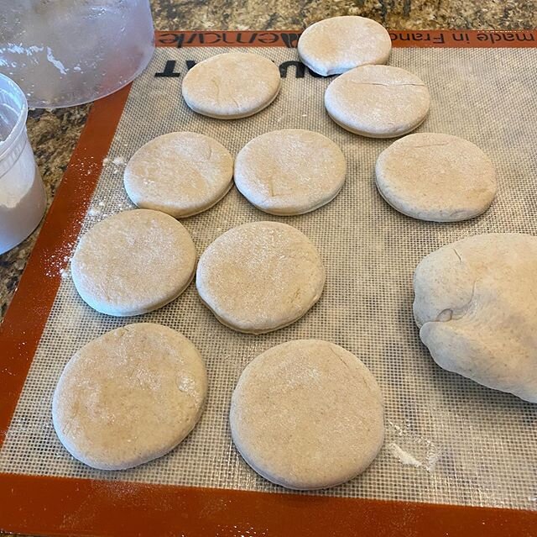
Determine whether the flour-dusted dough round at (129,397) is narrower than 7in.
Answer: yes
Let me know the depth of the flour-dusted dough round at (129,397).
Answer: 0.396m
